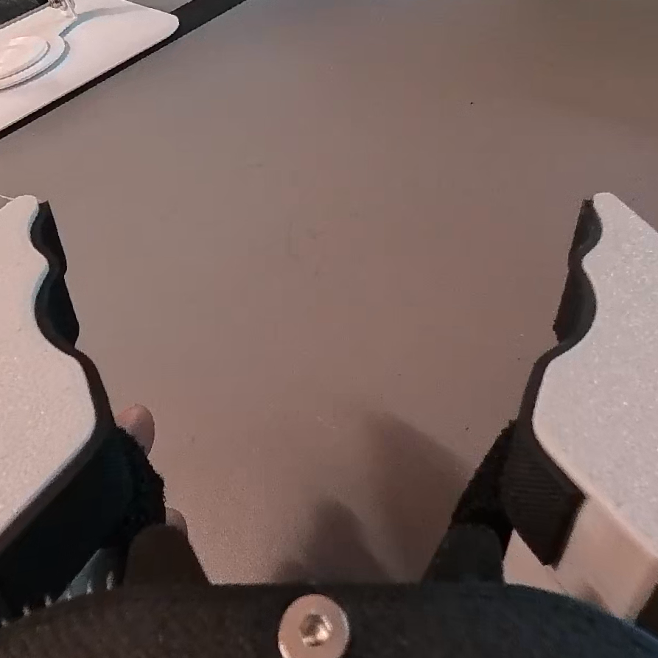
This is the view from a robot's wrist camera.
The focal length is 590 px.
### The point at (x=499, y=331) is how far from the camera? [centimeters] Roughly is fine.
About 21 cm.

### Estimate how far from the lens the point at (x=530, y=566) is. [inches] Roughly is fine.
About 7 in.

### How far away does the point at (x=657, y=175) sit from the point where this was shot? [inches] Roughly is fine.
About 10 in.

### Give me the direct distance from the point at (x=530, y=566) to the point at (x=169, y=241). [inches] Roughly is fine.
About 8 in.

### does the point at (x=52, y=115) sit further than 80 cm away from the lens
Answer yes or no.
No.

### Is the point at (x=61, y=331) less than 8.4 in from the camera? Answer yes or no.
Yes.

